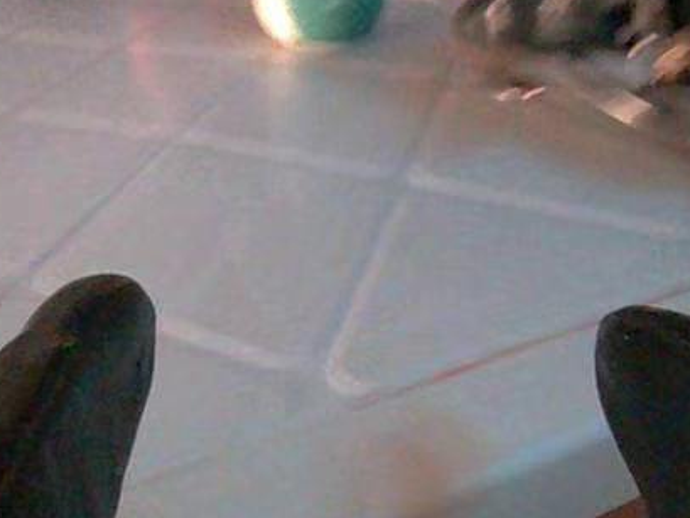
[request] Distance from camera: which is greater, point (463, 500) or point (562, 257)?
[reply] Point (562, 257)
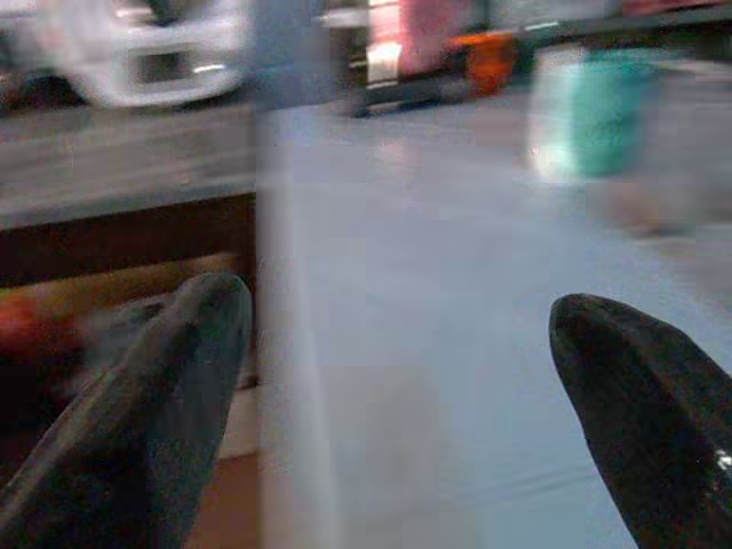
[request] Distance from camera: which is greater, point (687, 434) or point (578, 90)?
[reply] Point (578, 90)
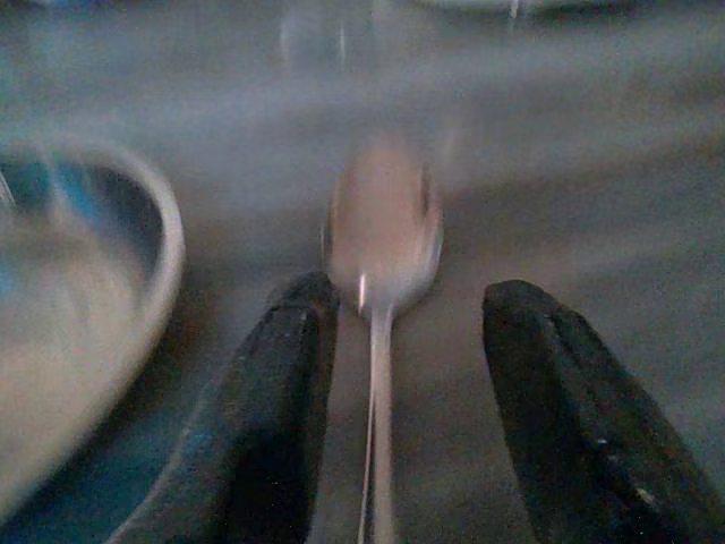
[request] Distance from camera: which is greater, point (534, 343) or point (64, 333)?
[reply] Point (64, 333)
